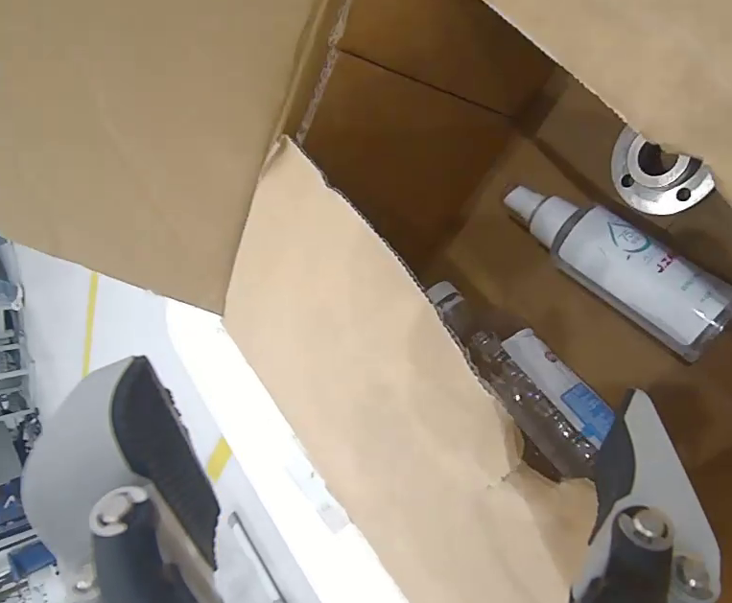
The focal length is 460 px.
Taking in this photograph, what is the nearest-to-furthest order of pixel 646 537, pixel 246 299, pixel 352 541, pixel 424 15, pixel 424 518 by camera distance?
pixel 646 537 → pixel 424 518 → pixel 424 15 → pixel 246 299 → pixel 352 541

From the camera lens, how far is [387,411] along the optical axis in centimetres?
18.4

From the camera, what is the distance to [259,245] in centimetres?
23.4

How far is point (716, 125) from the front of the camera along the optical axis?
0.137 meters

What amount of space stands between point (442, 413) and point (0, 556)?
6727 millimetres

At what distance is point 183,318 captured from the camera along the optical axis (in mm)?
678

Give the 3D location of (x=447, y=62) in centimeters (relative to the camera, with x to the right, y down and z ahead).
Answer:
(4.0, -11.5, 23.6)

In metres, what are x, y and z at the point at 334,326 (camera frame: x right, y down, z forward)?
(-0.013, 0.011, 0.200)

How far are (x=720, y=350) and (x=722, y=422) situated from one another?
0.040m

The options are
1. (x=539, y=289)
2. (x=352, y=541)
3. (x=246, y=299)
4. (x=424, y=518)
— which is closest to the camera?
(x=424, y=518)

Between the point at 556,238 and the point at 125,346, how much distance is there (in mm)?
2752

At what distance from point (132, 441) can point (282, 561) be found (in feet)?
6.488

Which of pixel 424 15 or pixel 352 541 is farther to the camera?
pixel 352 541

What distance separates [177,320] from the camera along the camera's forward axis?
2.273 feet

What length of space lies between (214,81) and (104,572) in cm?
19.3

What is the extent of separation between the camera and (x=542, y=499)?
0.141 meters

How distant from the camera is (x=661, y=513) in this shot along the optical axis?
0.246 ft

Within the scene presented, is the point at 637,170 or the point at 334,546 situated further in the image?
the point at 334,546

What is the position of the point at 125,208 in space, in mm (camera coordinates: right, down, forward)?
(-119, -46, 240)

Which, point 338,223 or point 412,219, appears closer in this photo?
point 338,223

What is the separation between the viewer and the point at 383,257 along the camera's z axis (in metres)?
0.175

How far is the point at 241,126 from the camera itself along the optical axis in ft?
0.708

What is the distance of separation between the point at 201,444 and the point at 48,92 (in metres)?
2.108
